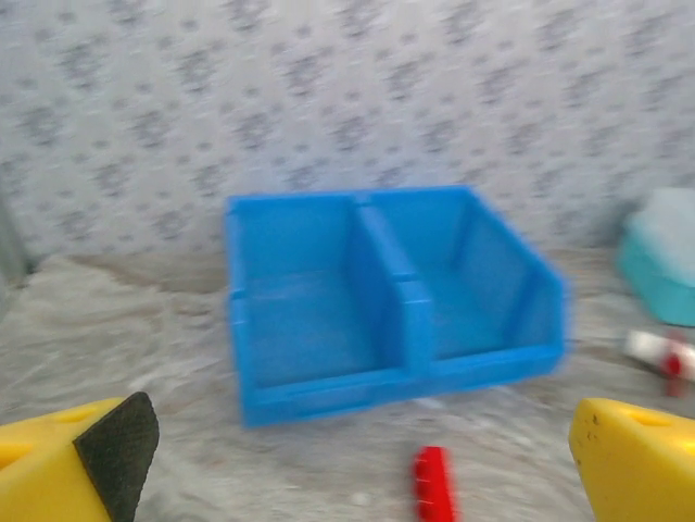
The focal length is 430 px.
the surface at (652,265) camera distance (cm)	53.6
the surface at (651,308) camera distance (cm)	54.0
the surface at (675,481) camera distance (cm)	6.3
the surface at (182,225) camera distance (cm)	56.6
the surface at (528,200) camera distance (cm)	62.0
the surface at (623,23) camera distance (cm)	49.6
